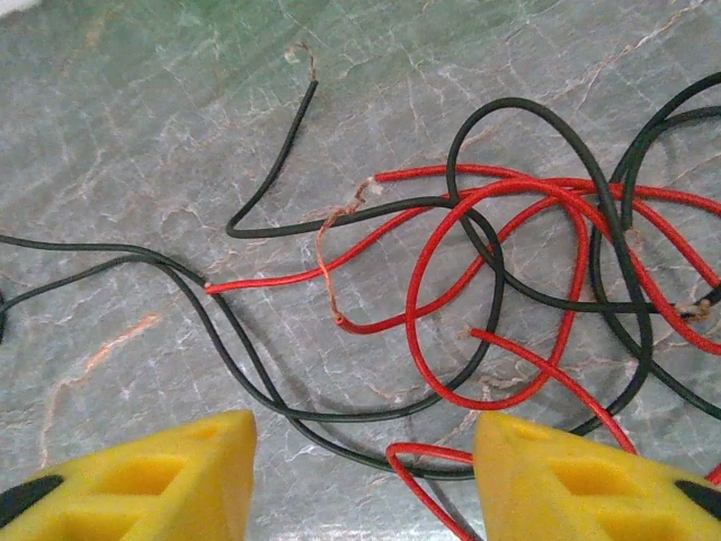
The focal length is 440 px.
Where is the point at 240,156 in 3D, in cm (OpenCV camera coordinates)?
(-5.8, -5.2, 20.5)

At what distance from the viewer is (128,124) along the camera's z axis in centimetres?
23.0

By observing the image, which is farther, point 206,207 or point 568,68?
point 206,207

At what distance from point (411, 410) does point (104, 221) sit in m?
0.184

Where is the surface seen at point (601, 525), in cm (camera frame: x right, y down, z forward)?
(3.1, 3.4, 5.8)

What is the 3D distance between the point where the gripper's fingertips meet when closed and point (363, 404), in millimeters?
83

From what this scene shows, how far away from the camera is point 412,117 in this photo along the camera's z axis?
180 mm

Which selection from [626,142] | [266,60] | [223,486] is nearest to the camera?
[223,486]

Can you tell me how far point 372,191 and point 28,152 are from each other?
0.213m

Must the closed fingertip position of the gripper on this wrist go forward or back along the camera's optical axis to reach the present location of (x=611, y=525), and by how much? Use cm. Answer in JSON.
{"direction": "back", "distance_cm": 3.5}

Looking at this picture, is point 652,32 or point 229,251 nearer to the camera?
point 652,32

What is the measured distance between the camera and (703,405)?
0.136 metres

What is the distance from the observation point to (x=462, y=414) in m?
0.162

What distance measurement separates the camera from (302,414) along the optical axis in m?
0.172

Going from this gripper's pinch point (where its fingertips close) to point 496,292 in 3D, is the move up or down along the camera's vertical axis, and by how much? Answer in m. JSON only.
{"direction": "up", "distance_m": 0.026}

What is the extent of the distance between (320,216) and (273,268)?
3.1 cm

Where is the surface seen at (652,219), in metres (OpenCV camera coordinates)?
(0.094, -0.016, 0.142)

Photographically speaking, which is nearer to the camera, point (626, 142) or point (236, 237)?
point (626, 142)

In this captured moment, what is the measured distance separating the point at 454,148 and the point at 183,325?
0.475ft

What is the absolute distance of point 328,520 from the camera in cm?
17.4

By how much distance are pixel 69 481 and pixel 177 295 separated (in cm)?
15.4

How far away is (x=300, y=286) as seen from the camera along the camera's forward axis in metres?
0.189

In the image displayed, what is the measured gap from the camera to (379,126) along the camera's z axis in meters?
0.184

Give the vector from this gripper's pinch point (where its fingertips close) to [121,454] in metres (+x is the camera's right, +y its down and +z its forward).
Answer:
(-0.040, -0.005, -0.023)

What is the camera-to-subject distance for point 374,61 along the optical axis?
7.40 inches

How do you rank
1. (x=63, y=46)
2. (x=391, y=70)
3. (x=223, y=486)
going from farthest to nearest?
(x=63, y=46), (x=391, y=70), (x=223, y=486)

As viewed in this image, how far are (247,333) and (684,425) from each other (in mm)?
165
